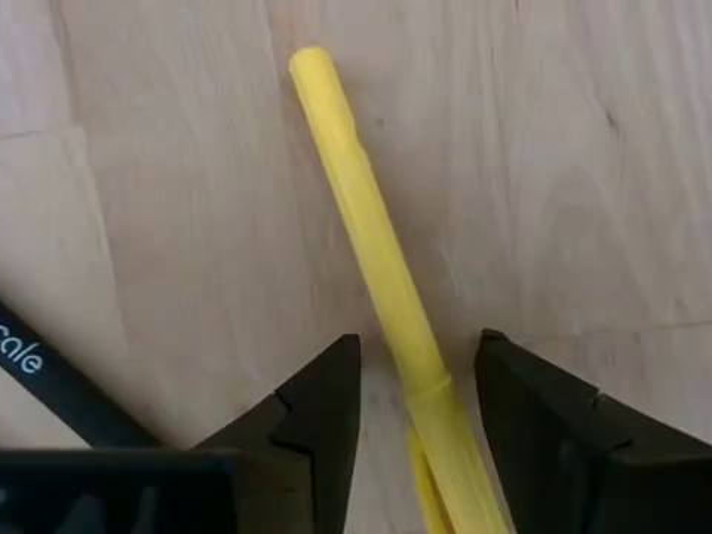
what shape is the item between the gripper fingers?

It's long, thin and roughly cylindrical.

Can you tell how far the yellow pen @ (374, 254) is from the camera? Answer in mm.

That's 98 millimetres.

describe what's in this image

A yellow pen lies on a light wood surface between two black gripper fingers, with part of a black object with white lettering at the left edge.

